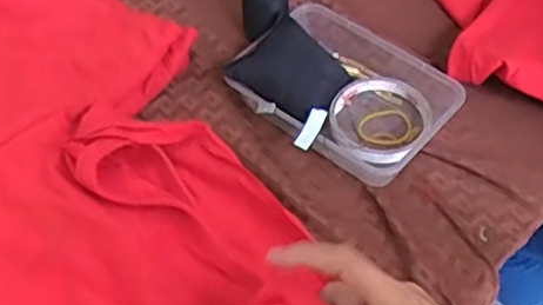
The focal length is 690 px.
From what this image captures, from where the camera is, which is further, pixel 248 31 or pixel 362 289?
pixel 248 31

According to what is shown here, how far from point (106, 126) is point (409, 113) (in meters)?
0.247

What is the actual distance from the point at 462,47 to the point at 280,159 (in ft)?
0.616

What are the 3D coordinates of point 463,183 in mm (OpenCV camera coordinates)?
(155, 25, 543)

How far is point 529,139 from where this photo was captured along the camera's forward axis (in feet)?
1.840

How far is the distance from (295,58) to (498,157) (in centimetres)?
18.6

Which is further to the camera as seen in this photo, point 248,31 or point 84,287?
point 248,31

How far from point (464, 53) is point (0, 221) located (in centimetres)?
39.0

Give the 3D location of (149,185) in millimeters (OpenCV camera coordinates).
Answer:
(-94, 26, 541)

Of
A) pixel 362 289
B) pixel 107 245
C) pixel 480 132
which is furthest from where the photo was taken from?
pixel 480 132

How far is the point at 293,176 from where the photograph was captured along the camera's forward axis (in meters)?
0.549

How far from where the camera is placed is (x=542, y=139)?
0.560 meters

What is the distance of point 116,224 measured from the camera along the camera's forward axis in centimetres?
49.1

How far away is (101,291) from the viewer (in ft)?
1.602

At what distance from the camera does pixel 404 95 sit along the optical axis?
0.589 m

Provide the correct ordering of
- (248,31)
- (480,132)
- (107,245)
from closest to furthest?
(107,245)
(480,132)
(248,31)

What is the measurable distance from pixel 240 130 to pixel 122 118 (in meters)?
0.094

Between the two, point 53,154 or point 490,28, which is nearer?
point 53,154

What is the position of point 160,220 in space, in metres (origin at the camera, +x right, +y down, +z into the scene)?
(-0.082, 0.051, 0.518)

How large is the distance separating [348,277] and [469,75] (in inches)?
10.35

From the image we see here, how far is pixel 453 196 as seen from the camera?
53.7 centimetres

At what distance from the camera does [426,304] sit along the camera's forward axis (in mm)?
390

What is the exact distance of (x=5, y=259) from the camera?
495 mm
